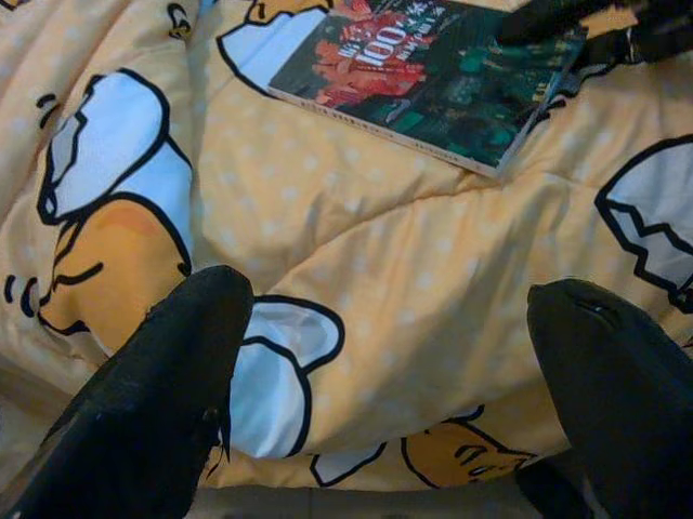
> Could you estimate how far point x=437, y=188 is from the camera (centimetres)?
Approximately 29.6 cm.
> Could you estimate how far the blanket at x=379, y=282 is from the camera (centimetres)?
Approximately 29.3 cm.
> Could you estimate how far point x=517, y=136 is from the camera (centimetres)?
Approximately 29.5 cm.
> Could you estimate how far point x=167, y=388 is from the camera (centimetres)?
Approximately 6.4 cm.
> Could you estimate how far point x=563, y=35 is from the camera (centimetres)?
Approximately 32.0 cm.
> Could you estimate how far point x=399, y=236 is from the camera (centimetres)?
Approximately 29.4 cm.
